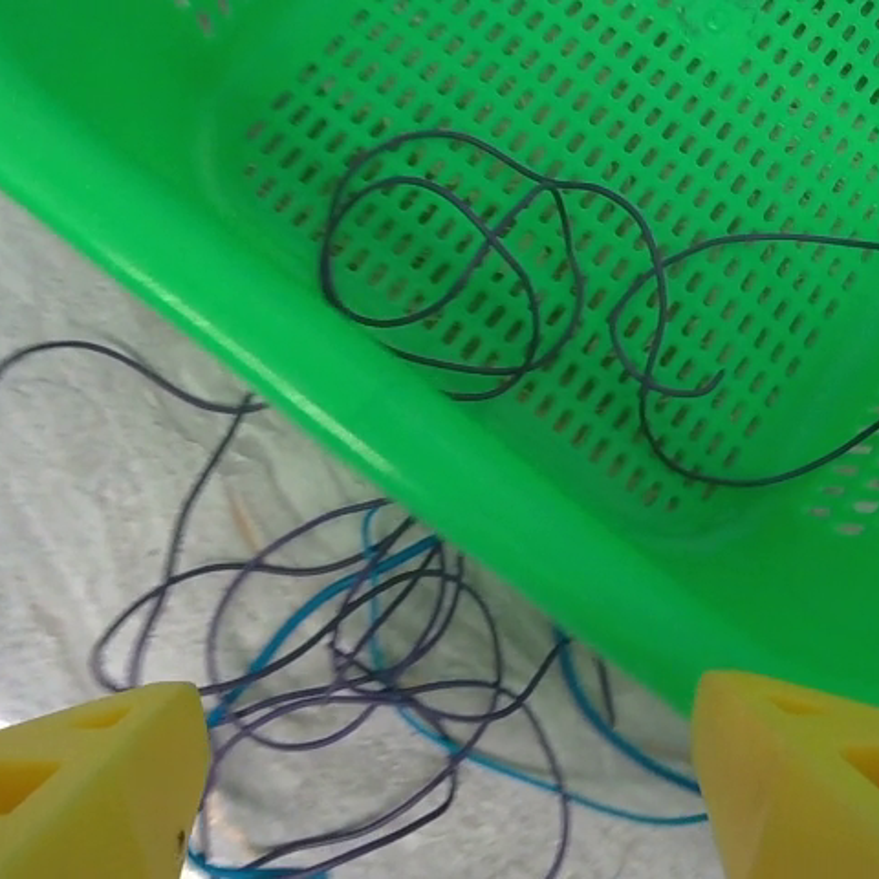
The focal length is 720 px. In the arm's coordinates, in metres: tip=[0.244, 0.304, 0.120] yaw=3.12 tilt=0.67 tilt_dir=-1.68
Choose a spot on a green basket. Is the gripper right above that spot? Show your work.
Green basket: at (178, 136)
Going straight down, the gripper lands at: (420, 657)
Offset right in the image ≈ -0.065 m
Offset up in the image ≈ 0.139 m
Image right, in the arm's axes = (cos(yaw), sin(yaw)) = (cos(3.12), sin(3.12)) = (-1.000, 0.022)
Image up, in the arm's axes = (-sin(yaw), cos(yaw)) = (-0.022, -1.000)
Move = offset right × image right + offset up × image up = -0.065 × (-1.000, 0.022) + 0.139 × (-0.022, -1.000) = (0.062, -0.140) m
Goal = tip + move = (0.244, 0.304) + (0.062, -0.140) = (0.306, 0.164) m
Distance to move = √(0.062² + (-0.140)²) = 0.153 m
Lined up (within 0.02 m)? 0.153 ≥ 0.02, so no
